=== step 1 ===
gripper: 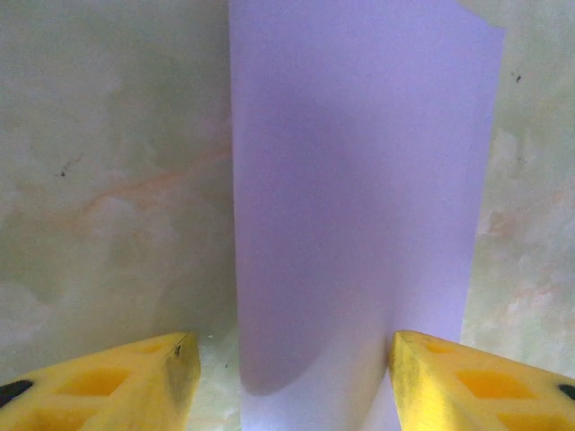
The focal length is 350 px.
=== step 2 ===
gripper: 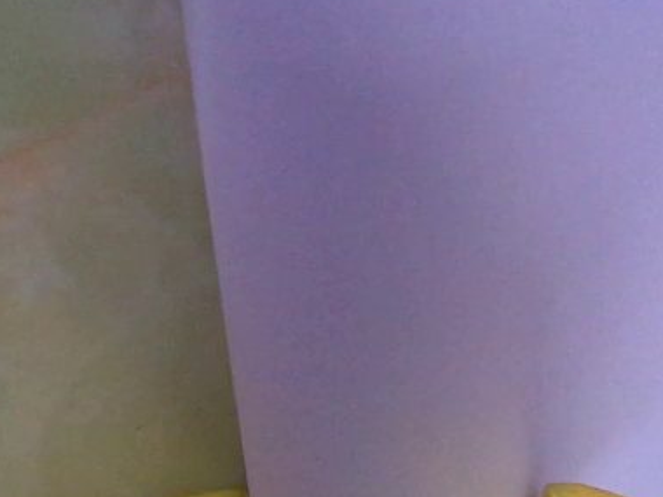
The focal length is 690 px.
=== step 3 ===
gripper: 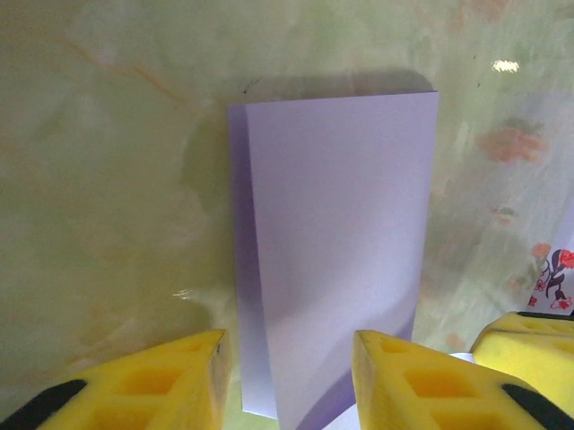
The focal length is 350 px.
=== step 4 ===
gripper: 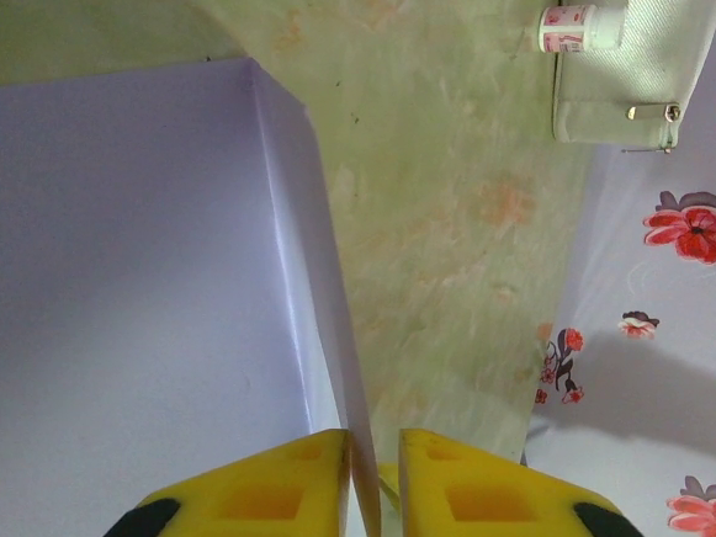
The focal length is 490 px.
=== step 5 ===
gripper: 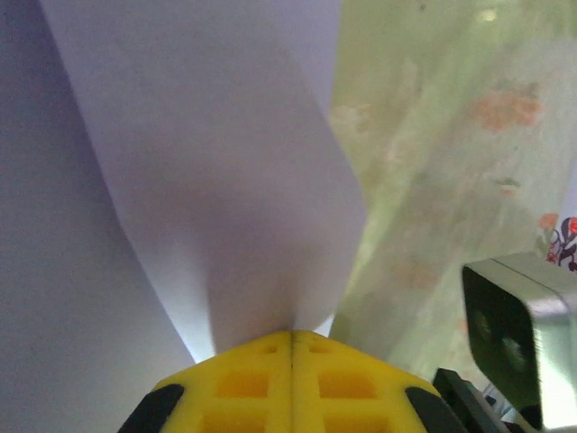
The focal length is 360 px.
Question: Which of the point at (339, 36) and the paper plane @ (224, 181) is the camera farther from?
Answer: The point at (339, 36).

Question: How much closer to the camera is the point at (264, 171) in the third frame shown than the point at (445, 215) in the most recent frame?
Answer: 10.4 centimetres.

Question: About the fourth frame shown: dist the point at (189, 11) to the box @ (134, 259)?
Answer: 6.0 centimetres.

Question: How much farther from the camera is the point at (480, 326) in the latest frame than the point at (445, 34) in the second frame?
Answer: 4.7 centimetres.

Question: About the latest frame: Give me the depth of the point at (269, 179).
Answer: 7.5 centimetres.

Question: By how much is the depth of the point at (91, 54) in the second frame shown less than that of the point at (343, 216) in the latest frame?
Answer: 2.4 centimetres.

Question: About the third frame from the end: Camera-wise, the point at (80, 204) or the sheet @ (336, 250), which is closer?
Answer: The point at (80, 204).

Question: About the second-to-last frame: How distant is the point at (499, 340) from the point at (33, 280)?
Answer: 37.5 centimetres.

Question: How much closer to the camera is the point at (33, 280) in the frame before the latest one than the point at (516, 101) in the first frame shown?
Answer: 2.1 centimetres.

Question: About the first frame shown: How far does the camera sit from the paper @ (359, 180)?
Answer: 9.6 centimetres.

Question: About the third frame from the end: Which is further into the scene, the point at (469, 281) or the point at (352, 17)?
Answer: The point at (469, 281).

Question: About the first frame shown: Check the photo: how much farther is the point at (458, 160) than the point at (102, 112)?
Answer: 3.8 centimetres.

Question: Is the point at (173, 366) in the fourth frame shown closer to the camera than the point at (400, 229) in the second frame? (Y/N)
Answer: N.

